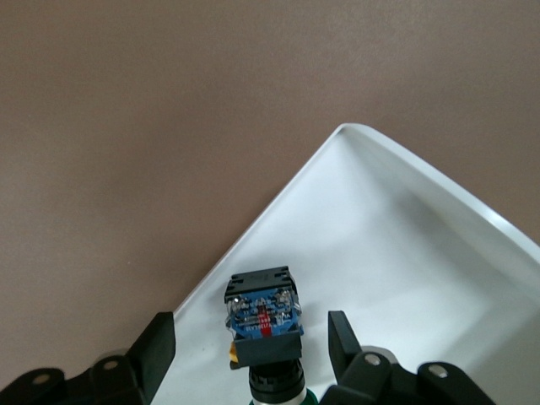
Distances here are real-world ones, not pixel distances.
### Based on this photo, what's the distance between point (376, 251) and point (450, 328)?
5.9 cm.

### Less than 21 cm from the camera: is that where point (95, 379) is?
Yes.

### How distant is point (463, 211) from point (134, 261)?
23.4 cm.

### Measured from the camera, is point (463, 211) farther than point (517, 110)?
No.

### Looking at this photo, is point (134, 261) or point (450, 328) farther from where the picture was taken?
Point (134, 261).

### Tell me the distance from the viewpoint to point (376, 251).
17.4 cm.

### Can you tell if point (369, 225) is more than 9.7 cm away from the camera?
Yes.

